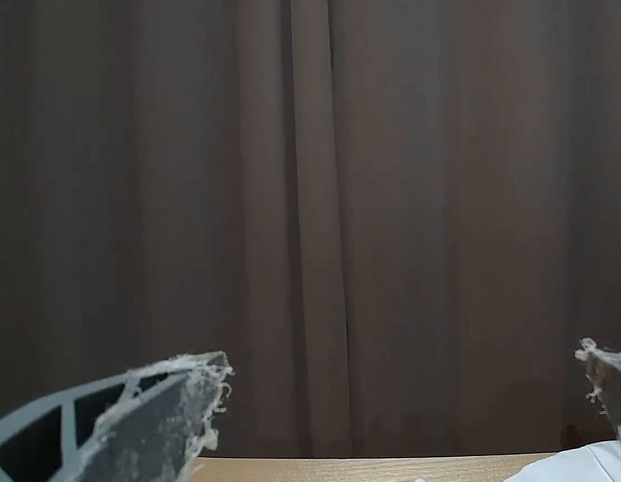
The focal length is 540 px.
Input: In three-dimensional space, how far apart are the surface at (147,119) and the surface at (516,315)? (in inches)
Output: 28.4 inches
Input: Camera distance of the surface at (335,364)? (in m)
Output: 0.948 meters
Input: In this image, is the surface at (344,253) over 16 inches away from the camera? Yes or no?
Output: yes
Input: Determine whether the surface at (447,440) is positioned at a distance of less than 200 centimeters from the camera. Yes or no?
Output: yes
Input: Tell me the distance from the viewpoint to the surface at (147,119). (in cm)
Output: 95.3 centimeters
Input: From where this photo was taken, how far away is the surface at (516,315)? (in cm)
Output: 89.0 centimeters
